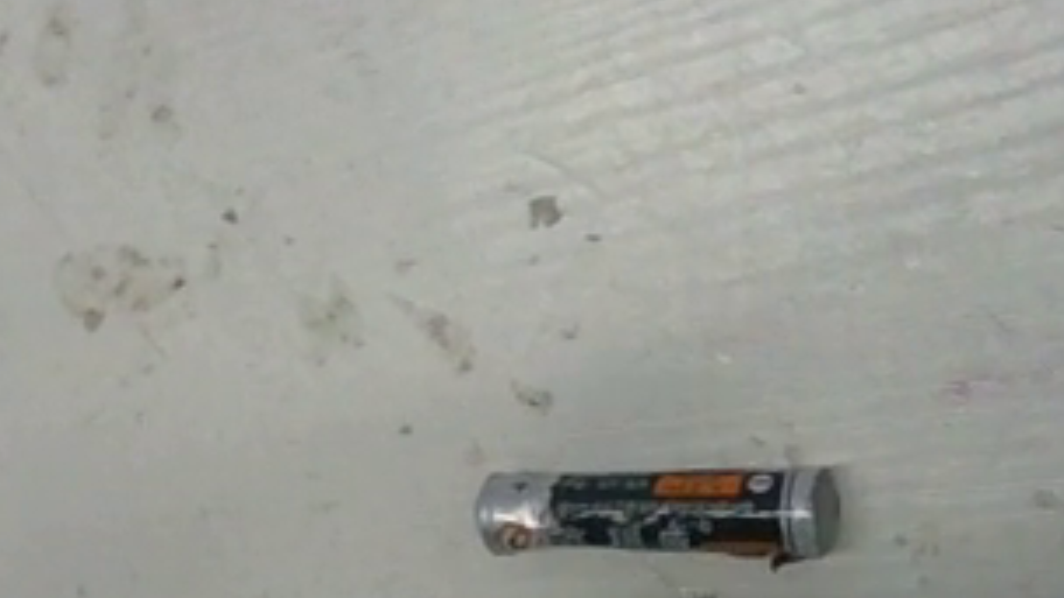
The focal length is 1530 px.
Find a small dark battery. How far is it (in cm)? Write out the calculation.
Pixel: (747, 515)
Opposite edges: (477, 517), (838, 517)
Size in the image = 838 - 477 = 361 px
Real size: about 4.3 cm
Depth = focal length * real size / size in the image = 1530 * 4.3 / 361 = 18.2 cm
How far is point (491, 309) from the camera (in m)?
0.187
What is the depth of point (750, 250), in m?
0.172
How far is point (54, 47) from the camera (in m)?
0.205
